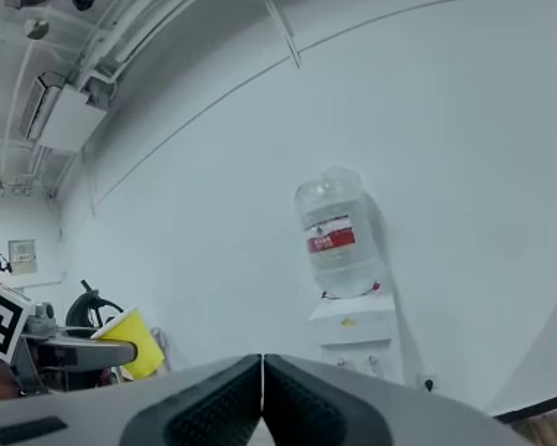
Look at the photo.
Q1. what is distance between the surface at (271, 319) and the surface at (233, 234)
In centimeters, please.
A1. 49 centimeters

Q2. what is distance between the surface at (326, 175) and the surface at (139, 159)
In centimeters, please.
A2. 155 centimeters

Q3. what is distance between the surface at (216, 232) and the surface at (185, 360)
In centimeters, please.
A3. 96 centimeters

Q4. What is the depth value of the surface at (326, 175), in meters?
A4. 0.76 meters

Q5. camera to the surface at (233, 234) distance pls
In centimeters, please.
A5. 117 centimeters

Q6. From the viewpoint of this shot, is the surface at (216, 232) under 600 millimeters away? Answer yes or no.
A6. no

